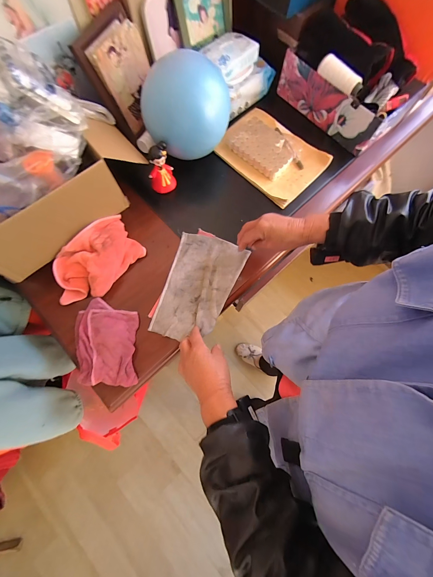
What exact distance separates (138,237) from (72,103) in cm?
25.5

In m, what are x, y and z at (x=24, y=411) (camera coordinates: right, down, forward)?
(-0.349, 0.223, 0.444)

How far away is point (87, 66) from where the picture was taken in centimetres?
49.0

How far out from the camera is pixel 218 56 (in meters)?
0.60

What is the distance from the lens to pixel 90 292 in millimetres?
519

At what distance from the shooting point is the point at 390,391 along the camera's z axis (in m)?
0.17

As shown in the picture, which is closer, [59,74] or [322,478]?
[322,478]

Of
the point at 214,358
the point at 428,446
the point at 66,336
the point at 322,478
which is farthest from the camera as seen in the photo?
the point at 66,336

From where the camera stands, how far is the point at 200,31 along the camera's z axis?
609mm

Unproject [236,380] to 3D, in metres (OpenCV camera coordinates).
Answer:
(0.097, 0.437, 1.165)

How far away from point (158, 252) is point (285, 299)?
878 mm

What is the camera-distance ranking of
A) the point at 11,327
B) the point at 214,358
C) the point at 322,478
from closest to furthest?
1. the point at 322,478
2. the point at 214,358
3. the point at 11,327

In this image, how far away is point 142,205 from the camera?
58.1 centimetres

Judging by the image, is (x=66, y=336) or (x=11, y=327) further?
(x=11, y=327)

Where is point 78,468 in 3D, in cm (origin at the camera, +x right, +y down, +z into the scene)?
(-63.4, 82.7, 112.6)

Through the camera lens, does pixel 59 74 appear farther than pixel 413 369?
Yes

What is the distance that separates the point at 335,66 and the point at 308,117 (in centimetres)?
12.9

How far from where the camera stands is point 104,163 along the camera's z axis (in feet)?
1.49

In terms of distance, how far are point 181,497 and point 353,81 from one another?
162.4 centimetres

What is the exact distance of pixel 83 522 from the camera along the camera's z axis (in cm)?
107.9

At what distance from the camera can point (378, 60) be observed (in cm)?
53.2

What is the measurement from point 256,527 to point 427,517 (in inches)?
6.20

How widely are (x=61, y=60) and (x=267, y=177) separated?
505mm
